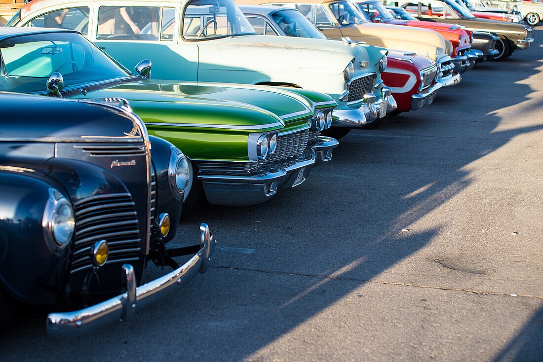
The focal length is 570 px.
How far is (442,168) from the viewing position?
6.77 meters

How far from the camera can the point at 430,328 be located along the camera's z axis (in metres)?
3.13

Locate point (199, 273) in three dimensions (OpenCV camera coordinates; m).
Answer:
(-0.47, 0.60, 3.69)

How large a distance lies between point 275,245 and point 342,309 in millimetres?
1115

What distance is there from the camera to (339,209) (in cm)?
524

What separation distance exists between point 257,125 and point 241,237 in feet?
2.95

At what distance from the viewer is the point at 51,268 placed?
2.62 meters

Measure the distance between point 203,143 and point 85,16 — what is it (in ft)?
11.4

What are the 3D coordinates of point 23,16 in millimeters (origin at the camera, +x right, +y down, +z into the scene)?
(-2943, -1963, 6750)

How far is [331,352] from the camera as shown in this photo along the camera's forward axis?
114 inches

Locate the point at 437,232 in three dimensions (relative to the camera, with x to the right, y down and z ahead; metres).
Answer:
(1.36, 0.42, 4.66)

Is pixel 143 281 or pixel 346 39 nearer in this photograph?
pixel 143 281

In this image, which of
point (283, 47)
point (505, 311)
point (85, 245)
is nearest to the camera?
point (85, 245)

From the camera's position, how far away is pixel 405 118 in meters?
10.5

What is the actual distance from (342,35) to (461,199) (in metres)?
6.09

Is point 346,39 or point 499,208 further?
point 346,39

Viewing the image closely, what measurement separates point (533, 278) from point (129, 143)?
2765 mm

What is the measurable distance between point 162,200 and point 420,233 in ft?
7.68

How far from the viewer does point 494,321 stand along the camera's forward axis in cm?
321

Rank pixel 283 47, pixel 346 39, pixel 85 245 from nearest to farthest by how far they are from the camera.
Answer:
pixel 85 245, pixel 283 47, pixel 346 39

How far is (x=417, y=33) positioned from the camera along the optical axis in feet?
37.2

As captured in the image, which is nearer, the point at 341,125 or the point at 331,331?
the point at 331,331

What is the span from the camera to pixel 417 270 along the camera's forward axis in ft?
12.9
